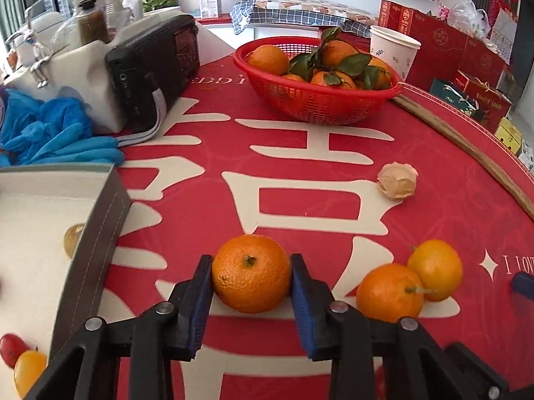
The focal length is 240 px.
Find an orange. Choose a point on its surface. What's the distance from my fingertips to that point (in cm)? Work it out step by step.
Where the fingertips would meet: pixel (249, 265), depth ~ 13.1 cm
Orange: pixel (250, 265), depth ~ 9.8 cm
Forward = object depth - fingertip depth = 9.8 - 13.1 = -3.3 cm
Right of the fingertips ~ 0.1 cm
Down from the fingertips ~ -0.8 cm
Distance = sqrt(forward**2 + right**2 + down**2) = sqrt((-3.3)**2 + 0.1**2 + (-0.8)**2) = 3.4 cm
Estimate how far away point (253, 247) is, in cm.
10.4
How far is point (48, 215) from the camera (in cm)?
14.4
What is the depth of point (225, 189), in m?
0.16
